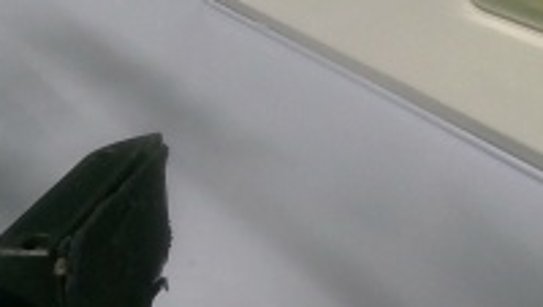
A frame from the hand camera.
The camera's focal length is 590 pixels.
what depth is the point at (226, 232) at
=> 23.7cm
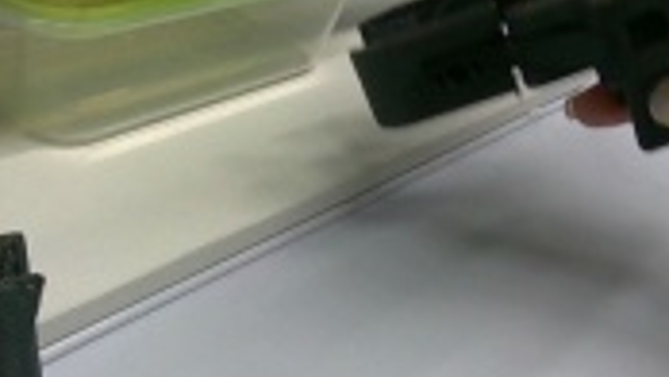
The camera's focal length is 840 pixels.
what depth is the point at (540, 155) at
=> 34.5cm
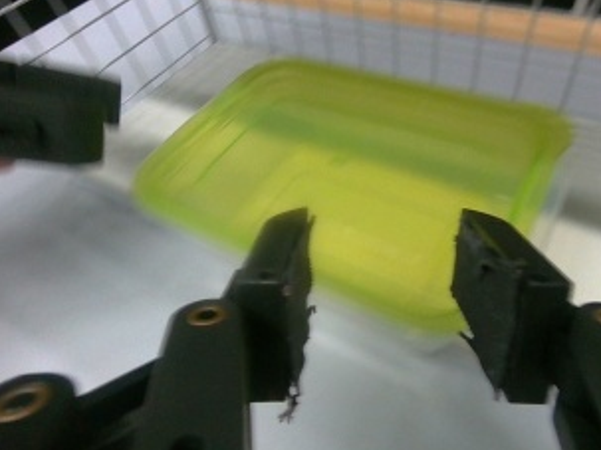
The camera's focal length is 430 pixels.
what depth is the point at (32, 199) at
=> 29.4cm
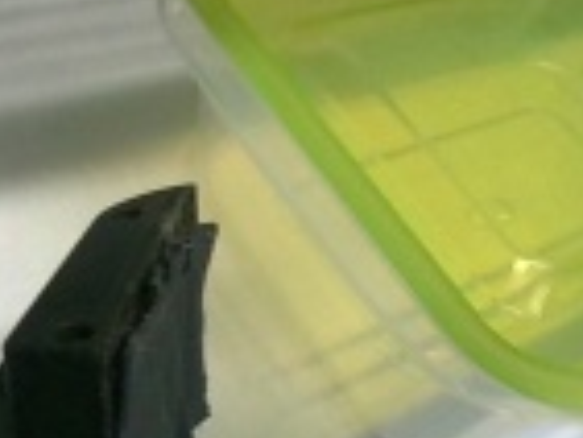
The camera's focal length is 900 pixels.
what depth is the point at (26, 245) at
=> 16.7cm
